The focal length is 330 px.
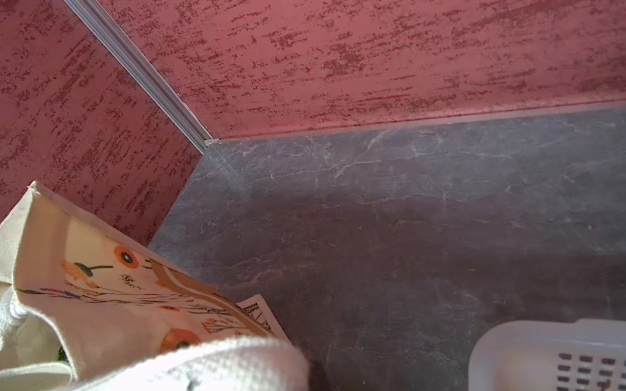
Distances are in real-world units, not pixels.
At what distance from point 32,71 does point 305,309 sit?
58.3 cm

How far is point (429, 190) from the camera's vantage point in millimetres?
450

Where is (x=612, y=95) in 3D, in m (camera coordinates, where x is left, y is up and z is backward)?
(-0.354, 0.112, -0.423)

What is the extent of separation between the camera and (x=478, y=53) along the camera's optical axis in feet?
1.430

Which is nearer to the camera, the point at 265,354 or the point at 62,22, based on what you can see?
the point at 265,354

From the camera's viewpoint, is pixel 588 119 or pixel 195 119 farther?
pixel 195 119

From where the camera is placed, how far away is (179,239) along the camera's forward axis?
623mm

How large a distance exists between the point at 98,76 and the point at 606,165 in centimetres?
78.9

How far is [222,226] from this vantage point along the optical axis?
1.939ft

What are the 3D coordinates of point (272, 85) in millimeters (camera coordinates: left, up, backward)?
(76, 188, -600)

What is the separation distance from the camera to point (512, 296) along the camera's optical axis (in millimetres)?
340

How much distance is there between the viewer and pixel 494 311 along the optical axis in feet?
1.112

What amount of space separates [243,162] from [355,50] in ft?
1.022

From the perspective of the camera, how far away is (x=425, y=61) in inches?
18.36

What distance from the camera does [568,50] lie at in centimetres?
40.1

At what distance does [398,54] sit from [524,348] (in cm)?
36.8

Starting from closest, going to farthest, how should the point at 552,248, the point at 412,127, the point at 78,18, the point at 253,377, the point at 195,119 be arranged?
the point at 253,377, the point at 552,248, the point at 412,127, the point at 78,18, the point at 195,119

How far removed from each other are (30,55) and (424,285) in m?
0.694

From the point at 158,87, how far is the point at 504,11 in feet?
2.082

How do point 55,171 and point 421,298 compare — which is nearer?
point 421,298

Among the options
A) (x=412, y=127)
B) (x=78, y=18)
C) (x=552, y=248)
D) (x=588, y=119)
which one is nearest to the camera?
(x=552, y=248)

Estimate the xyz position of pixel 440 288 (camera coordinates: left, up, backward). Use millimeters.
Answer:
(-137, -95, -371)

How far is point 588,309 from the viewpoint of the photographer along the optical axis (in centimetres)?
31.1
